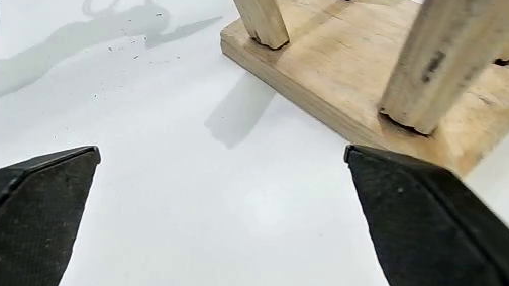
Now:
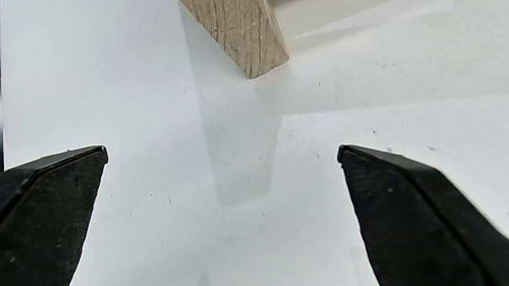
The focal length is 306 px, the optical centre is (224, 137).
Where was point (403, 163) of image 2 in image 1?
on the gripper
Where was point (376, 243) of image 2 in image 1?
on the gripper
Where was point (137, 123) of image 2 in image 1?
out of view
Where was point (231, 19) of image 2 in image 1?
moved
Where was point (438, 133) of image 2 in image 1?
out of view
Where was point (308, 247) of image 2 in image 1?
out of view
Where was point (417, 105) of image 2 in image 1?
out of view
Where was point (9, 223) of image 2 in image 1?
on the gripper
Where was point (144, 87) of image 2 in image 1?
out of view
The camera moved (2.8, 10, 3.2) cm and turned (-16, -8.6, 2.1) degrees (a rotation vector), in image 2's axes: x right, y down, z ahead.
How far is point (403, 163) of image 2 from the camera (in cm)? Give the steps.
Match in image 1: it moves with the camera, so can't triangulate
Depth by eye ≈ 7.5 cm
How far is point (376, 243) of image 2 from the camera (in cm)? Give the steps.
Match in image 1: it moves with the camera, so can't triangulate
Depth by eye ≈ 8.1 cm
